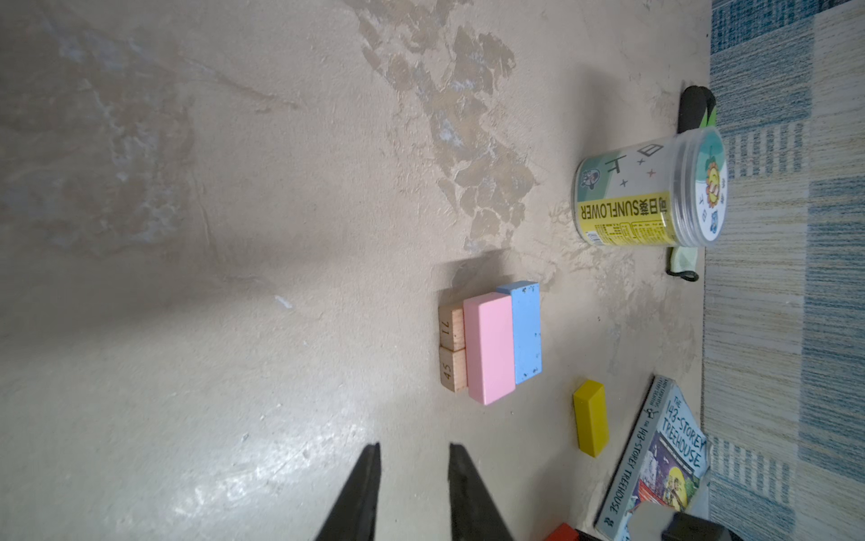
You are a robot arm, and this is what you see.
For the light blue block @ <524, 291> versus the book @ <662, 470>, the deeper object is the book.
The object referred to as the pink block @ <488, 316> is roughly 6 cm long.
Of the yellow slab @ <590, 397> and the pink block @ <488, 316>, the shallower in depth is the pink block.
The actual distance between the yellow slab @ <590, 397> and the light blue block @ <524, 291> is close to 16 cm.
